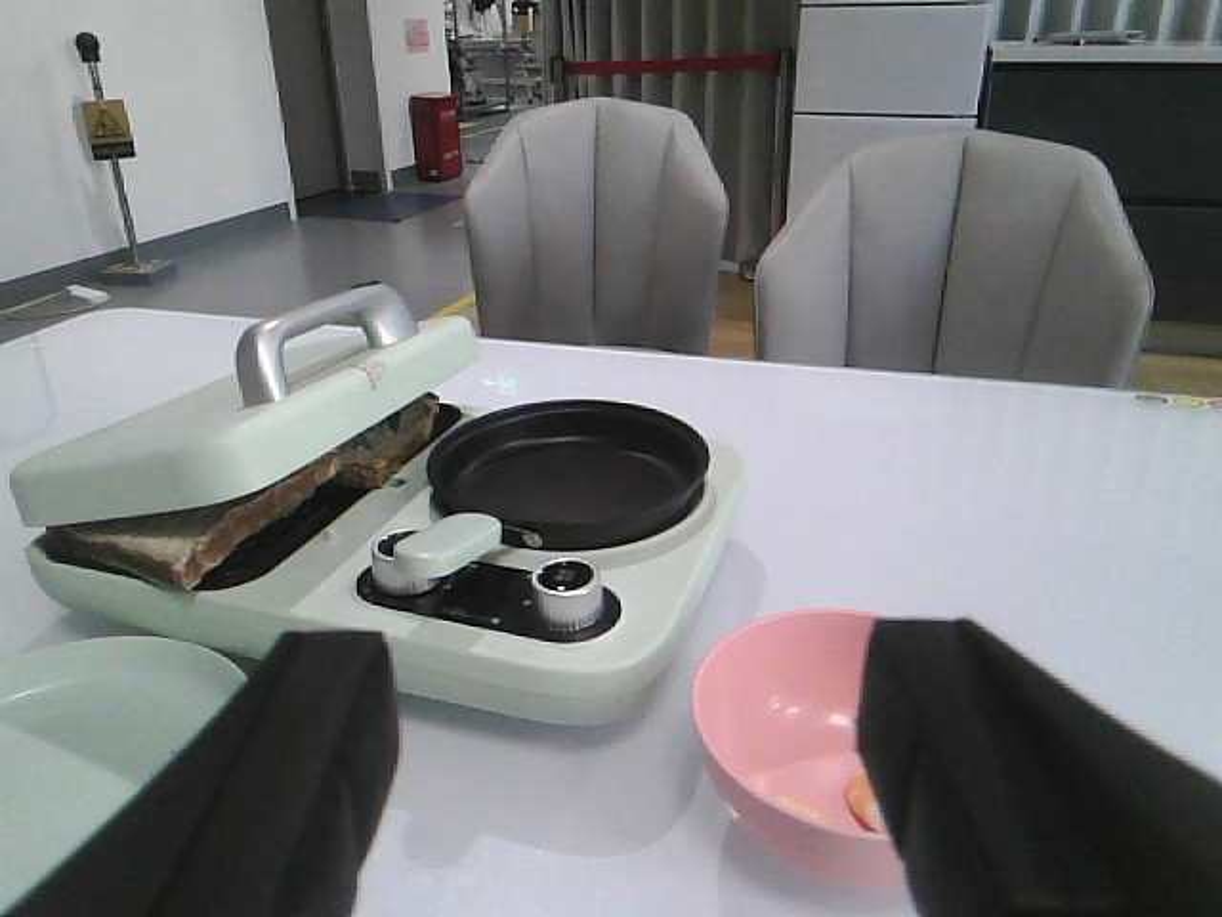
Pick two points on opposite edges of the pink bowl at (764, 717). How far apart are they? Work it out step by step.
Real span: about 11.3 cm
Opposite edges: (778, 613), (805, 874)
Apparent span = sqrt((805 - 778)^2 + (874 - 613)^2) = 262 px
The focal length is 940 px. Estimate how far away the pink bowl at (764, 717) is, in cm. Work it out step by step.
Distance = focal length * real span / apparent span = 940 * 11.3 / 262 = 40.5 cm
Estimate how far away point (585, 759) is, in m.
0.432
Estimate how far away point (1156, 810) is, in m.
0.066
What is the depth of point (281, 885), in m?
0.068
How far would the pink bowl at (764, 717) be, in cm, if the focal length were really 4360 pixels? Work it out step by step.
Distance = focal length * real span / apparent span = 4360 * 11.3 / 262 = 188.0 cm
